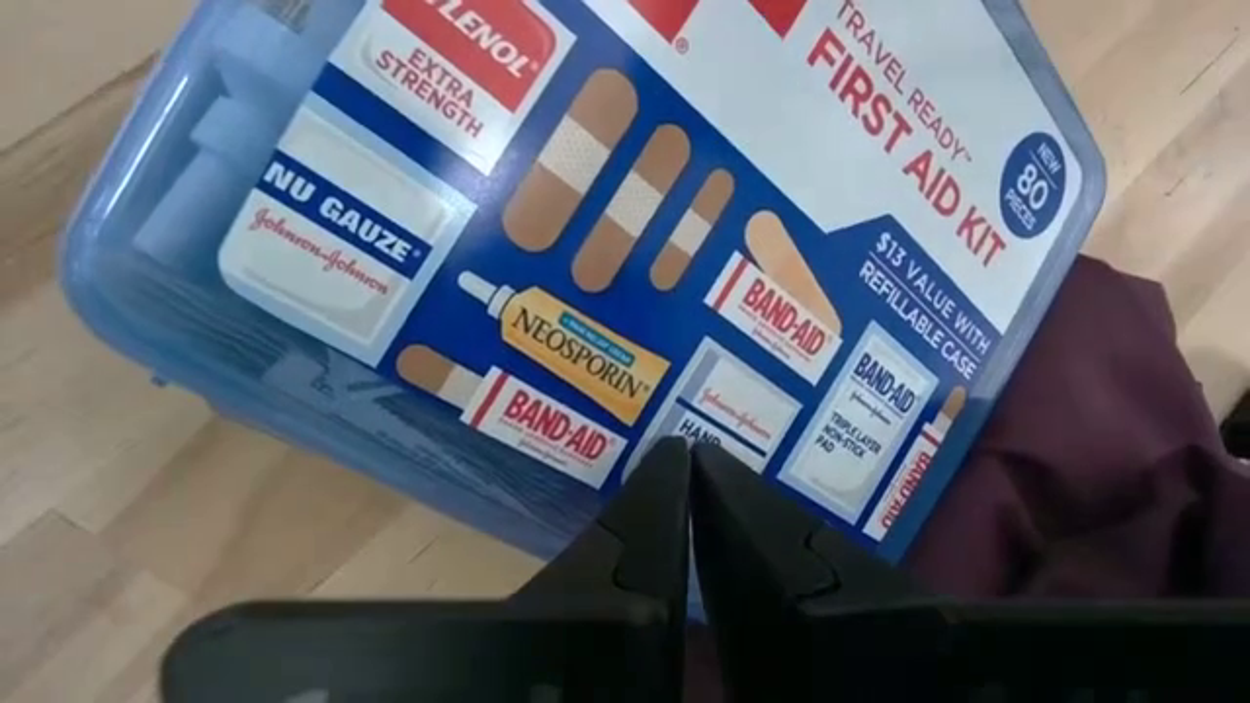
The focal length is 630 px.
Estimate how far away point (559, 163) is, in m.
0.095
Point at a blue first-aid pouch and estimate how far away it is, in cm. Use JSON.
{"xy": [504, 237], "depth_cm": 9.4}
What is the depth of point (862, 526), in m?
0.132
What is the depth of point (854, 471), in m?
0.129
